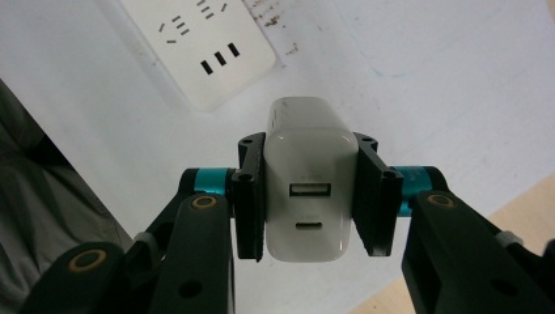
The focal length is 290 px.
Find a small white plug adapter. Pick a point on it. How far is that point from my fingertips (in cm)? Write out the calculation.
Where the fingertips would meet: pixel (299, 173), depth ≈ 11.2 cm
Small white plug adapter: pixel (310, 147), depth ≈ 9.1 cm
Ahead = object depth − fingertip depth = 9.1 − 11.2 = -2.1 cm
Right of the fingertips ≈ 0.2 cm
Down from the fingertips ≈ -1.0 cm
Straight-line distance = √(ahead² + right² + down²) = √((-2.1)² + 0.2² + (-1.0)²) = 2.3 cm
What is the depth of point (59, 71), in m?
0.256
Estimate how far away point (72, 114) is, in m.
0.262
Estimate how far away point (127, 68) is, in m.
0.263
